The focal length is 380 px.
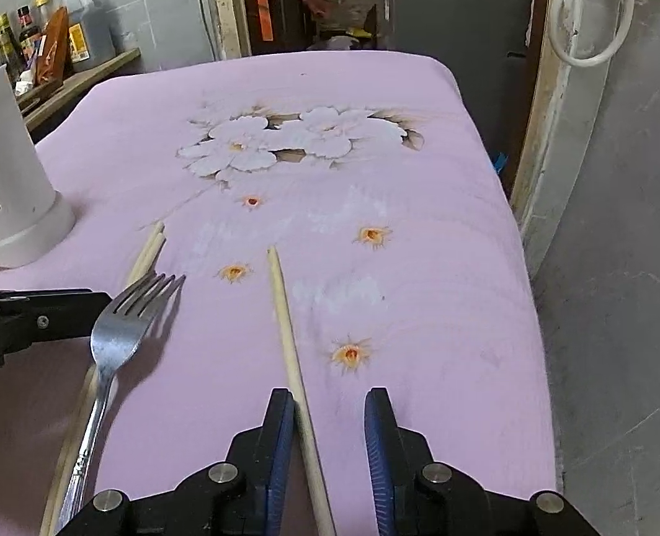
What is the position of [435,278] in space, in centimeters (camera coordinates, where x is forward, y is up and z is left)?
(16.5, -0.4, -4.7)

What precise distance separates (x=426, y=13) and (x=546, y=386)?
44.03 inches

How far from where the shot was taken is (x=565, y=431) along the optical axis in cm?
74.4

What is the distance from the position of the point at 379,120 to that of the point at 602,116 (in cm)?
71.3

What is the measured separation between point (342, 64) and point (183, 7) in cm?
54.4

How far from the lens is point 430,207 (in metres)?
0.20

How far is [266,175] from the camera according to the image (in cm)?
23.5

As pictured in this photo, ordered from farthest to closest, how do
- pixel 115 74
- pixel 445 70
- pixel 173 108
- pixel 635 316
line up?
1. pixel 115 74
2. pixel 635 316
3. pixel 445 70
4. pixel 173 108

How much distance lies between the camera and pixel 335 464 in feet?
0.37

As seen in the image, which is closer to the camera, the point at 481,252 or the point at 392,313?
the point at 392,313

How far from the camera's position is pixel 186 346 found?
0.15 metres

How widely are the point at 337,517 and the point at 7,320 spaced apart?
124 millimetres

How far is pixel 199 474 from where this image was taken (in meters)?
0.07

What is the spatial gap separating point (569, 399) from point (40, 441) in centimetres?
99.1

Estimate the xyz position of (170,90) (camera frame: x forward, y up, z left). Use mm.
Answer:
(387, 214, 185)

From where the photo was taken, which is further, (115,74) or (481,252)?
(115,74)

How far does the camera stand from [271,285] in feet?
0.55

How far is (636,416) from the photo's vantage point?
481 mm

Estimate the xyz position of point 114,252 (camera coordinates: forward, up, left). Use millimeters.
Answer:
(196, 11, 124)

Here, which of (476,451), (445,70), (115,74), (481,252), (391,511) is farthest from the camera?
(115,74)

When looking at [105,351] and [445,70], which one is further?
[445,70]

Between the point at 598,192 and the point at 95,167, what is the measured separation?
3.007 ft

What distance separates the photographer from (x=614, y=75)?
0.56 m
